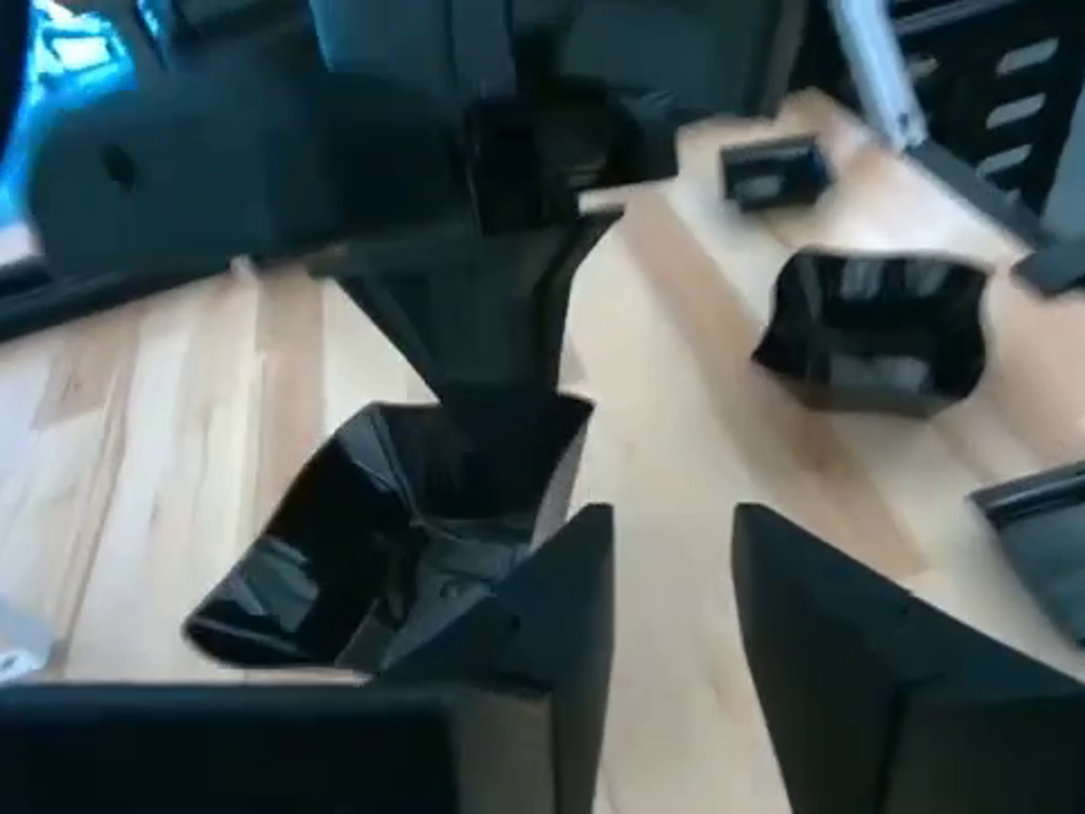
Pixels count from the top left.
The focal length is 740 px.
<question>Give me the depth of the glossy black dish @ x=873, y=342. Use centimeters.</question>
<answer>33.9 centimeters</answer>
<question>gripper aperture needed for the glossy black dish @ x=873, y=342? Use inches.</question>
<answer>3.3 inches</answer>
